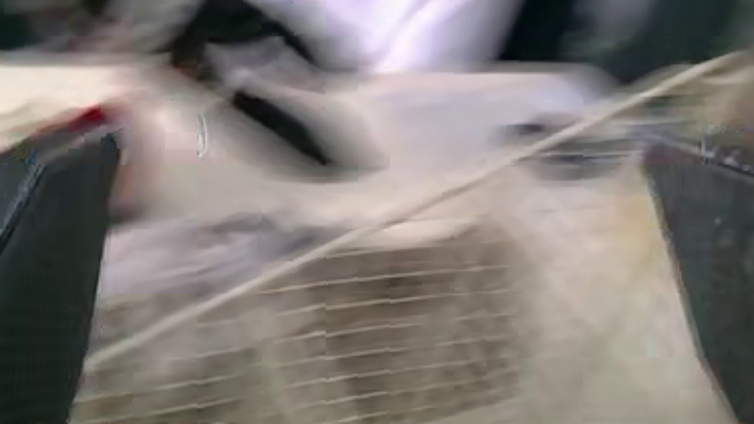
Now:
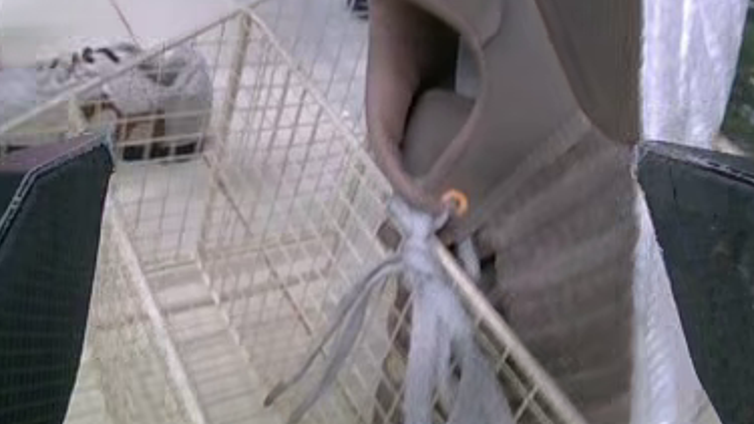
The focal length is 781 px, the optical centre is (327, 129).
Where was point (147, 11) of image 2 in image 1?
hidden
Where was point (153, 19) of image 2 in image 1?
hidden
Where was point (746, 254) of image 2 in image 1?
on the gripper
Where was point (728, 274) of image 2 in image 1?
on the gripper
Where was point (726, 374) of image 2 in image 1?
on the gripper
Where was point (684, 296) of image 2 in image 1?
on the gripper
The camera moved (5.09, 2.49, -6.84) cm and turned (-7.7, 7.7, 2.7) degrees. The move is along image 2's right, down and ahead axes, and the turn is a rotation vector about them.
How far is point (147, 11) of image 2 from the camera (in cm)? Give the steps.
Match in image 1: hidden, so can't triangulate
Depth ~ 67.0 cm
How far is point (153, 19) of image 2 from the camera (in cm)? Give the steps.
Match in image 1: hidden, so can't triangulate
Depth ~ 66.0 cm
